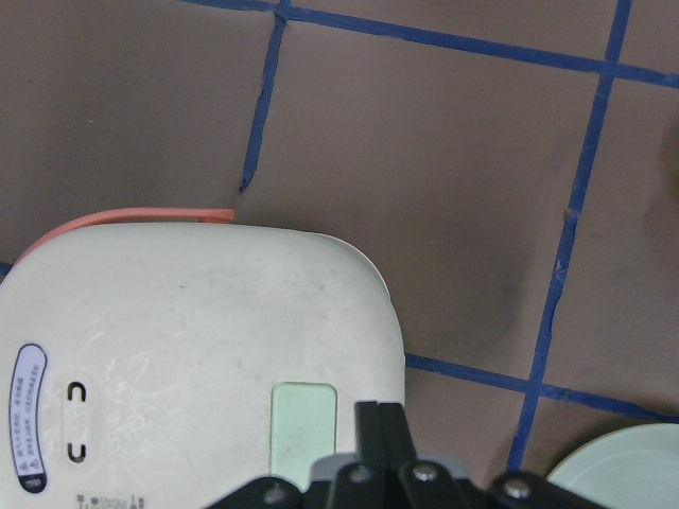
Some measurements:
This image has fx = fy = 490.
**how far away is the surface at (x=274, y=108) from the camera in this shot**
From where the picture was taken, the surface at (x=274, y=108) is about 37.6 centimetres away.

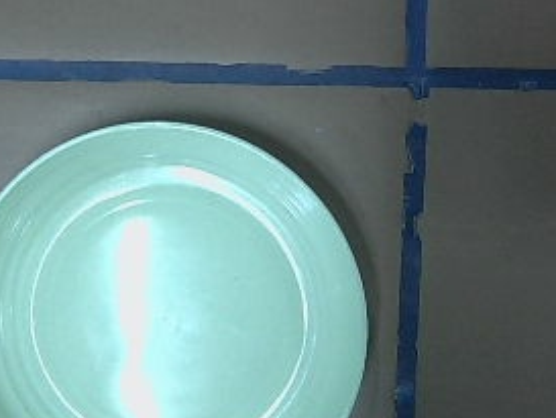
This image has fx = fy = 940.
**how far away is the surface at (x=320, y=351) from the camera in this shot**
From where the picture was taken, the surface at (x=320, y=351) is about 47.6 centimetres away.

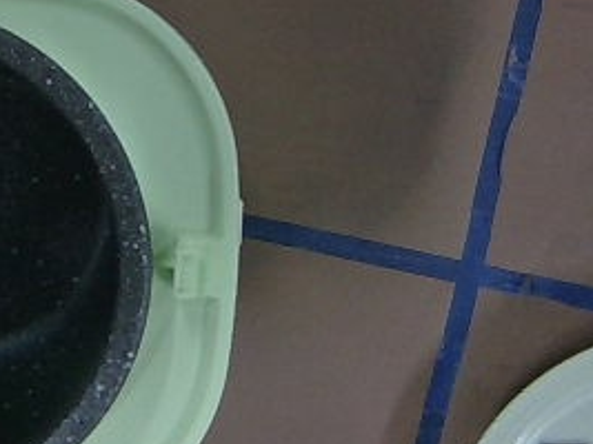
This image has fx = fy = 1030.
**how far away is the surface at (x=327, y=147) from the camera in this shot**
From where the picture was taken, the surface at (x=327, y=147) is about 44.7 centimetres away.

